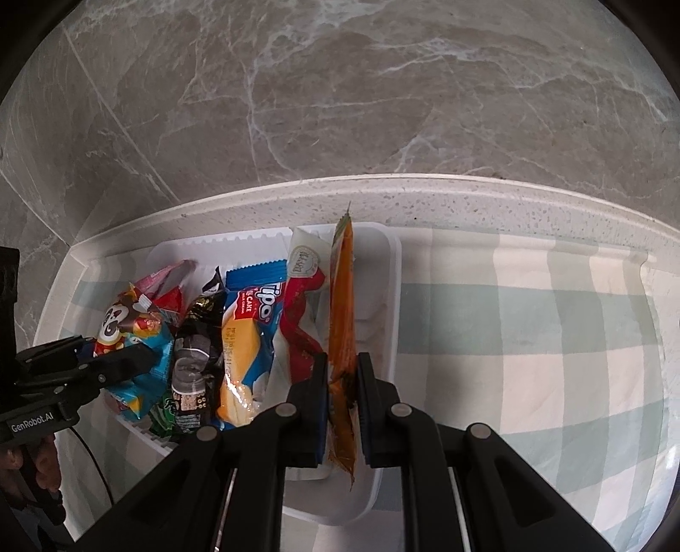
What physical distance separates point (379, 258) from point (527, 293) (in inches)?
4.69

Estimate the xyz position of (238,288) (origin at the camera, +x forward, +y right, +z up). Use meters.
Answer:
(0.178, -0.074, 0.003)

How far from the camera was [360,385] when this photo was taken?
0.314ft

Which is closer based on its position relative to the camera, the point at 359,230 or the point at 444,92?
the point at 444,92

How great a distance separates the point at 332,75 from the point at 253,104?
54mm

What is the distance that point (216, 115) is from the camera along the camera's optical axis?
0.430ft

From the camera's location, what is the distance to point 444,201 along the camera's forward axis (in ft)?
0.53

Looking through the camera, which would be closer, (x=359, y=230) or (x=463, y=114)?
(x=463, y=114)

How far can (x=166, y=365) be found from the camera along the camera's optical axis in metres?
0.14

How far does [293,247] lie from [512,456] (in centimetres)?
15.9

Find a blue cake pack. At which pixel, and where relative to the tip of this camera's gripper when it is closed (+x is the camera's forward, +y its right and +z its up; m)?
(249,331), offset (0.024, -0.058, 0.013)

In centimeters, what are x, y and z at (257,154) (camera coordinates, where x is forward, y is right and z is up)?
(16.3, -6.1, 10.2)

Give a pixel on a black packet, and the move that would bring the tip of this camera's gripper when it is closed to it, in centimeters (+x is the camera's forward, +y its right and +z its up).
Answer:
(198, 340), offset (3.7, -10.5, 0.2)

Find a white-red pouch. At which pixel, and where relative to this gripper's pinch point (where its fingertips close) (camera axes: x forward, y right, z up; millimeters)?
(302, 306), offset (23, -24, 29)

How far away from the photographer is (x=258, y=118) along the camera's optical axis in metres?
0.14

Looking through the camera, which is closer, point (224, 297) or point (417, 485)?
point (417, 485)

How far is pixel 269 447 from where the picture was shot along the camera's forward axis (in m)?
0.06

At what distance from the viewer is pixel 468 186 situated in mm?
151

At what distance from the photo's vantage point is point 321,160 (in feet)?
0.54

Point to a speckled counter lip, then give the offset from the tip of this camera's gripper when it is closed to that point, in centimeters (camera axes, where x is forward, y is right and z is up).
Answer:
(468, 195), offset (2.3, 8.5, 10.3)

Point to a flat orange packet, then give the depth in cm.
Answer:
(342, 306), 10.2 cm

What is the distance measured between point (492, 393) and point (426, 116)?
0.578 feet

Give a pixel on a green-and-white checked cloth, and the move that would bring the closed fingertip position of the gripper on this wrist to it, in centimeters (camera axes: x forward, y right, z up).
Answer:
(531, 331), offset (1.9, 13.5, 0.9)
